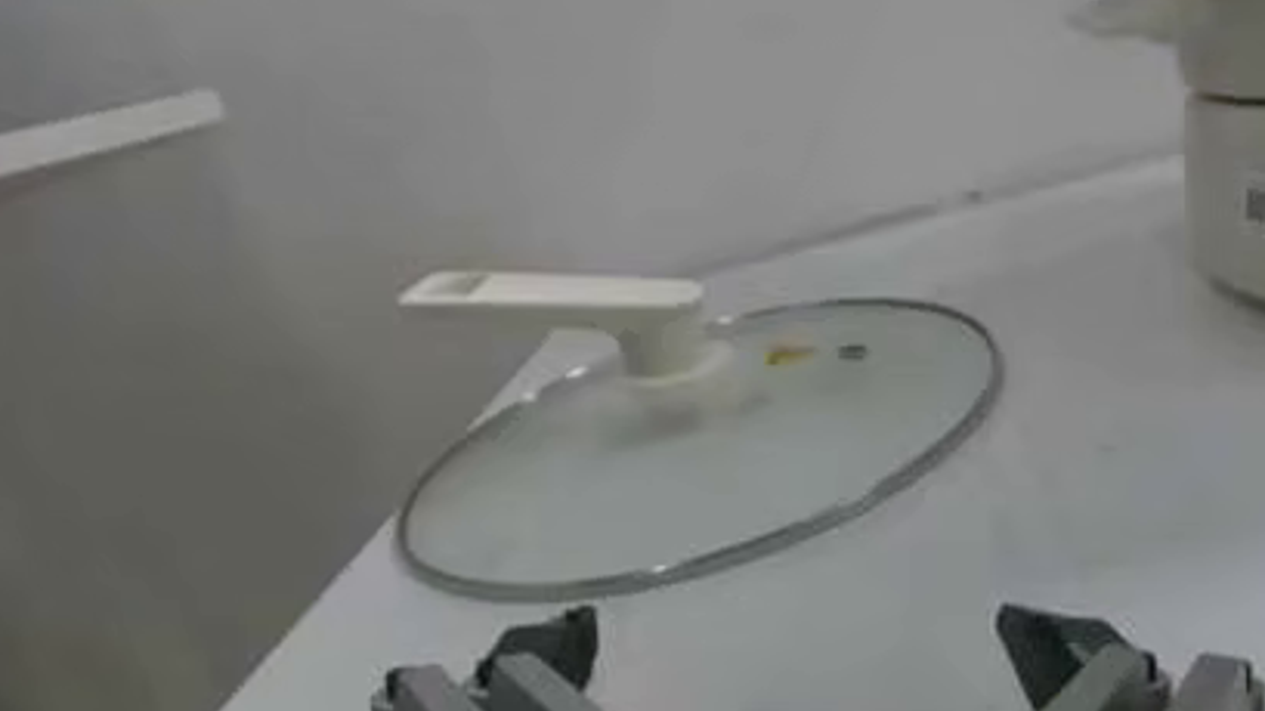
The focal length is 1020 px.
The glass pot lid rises 46 mm from the table.
